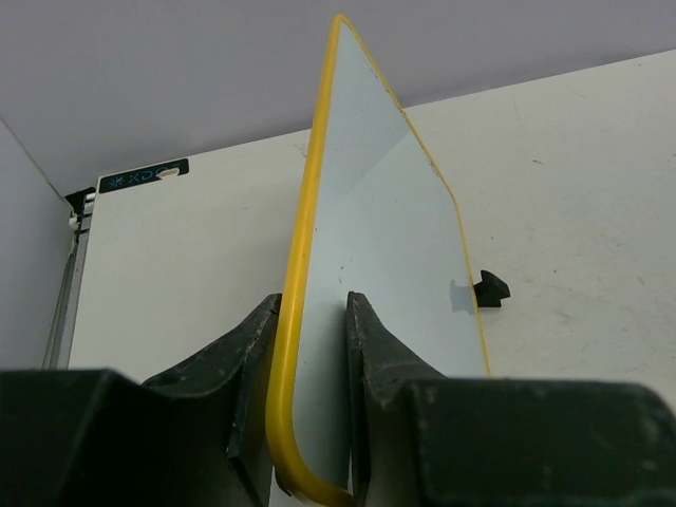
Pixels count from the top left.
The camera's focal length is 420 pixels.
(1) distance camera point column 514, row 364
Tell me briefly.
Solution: Its depth is about 31.3 centimetres.
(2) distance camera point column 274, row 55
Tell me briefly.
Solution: Its depth is about 48.4 centimetres.
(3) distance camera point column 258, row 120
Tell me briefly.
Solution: Its depth is about 53.9 centimetres.
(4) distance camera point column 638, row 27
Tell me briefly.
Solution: Its depth is about 59.0 centimetres.
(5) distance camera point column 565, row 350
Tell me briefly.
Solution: Its depth is about 31.7 centimetres.
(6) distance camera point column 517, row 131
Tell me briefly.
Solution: Its depth is about 51.0 centimetres.
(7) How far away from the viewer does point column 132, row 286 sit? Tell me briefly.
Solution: I'd estimate 39.7 centimetres.
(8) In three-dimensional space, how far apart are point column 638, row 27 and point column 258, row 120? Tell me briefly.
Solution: About 56.0 centimetres apart.
